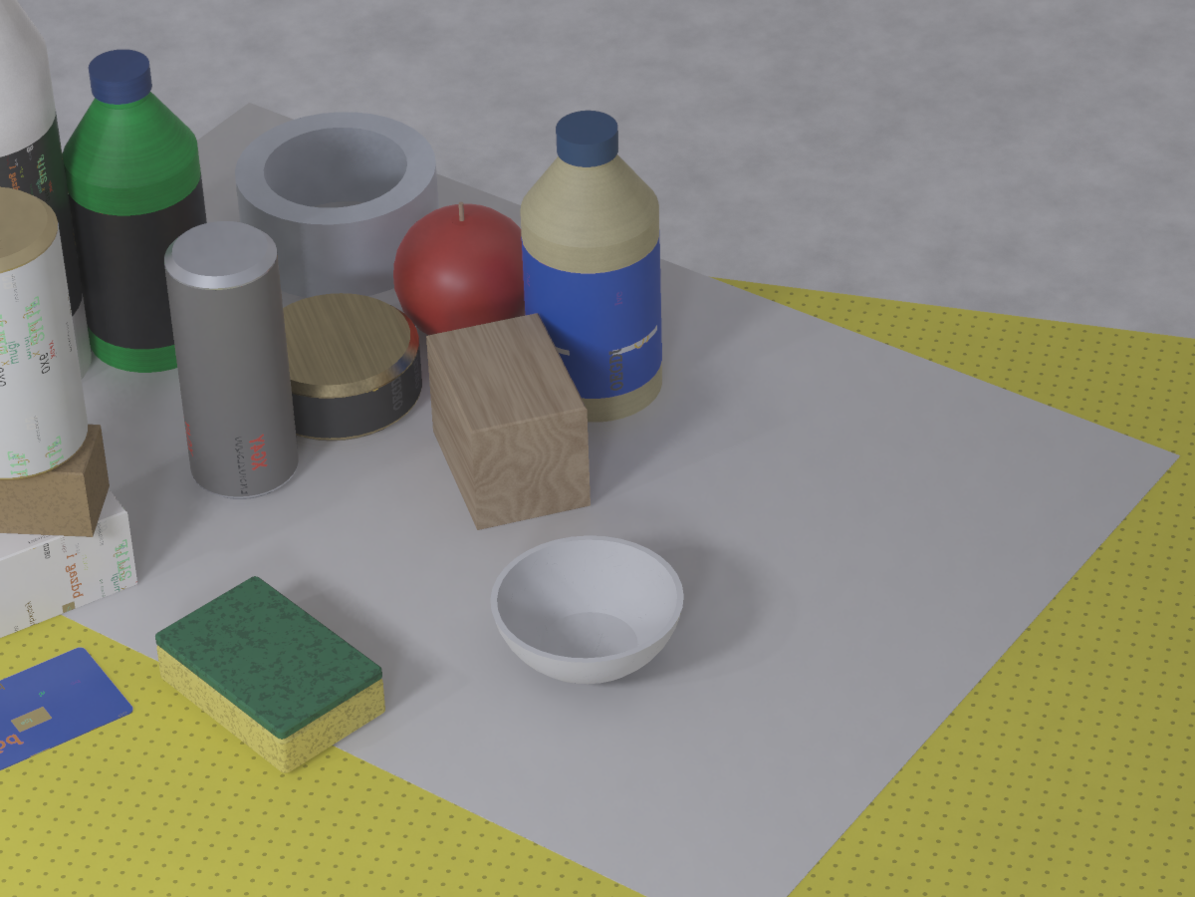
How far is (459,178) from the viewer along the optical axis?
358.0 cm

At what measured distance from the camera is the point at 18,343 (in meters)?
1.560

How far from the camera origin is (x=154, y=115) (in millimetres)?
1743

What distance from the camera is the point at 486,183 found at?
140.60 inches

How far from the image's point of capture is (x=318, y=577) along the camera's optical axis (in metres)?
1.680

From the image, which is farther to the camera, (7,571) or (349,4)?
(349,4)

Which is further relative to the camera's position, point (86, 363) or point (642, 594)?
point (86, 363)

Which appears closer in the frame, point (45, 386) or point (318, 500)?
point (45, 386)

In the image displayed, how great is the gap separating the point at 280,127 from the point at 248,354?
0.858 feet

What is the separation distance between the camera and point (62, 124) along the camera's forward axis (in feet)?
12.071

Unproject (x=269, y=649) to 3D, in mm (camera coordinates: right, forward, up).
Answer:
(-148, 1599, -91)

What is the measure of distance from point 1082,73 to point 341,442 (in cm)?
208.0

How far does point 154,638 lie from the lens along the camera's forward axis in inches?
64.91

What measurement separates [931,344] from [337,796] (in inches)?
17.00

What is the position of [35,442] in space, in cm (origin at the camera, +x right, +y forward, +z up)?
(-25.4, 159.5, 0.3)

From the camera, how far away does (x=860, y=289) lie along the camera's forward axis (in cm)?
341.2

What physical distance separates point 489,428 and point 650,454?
111 millimetres
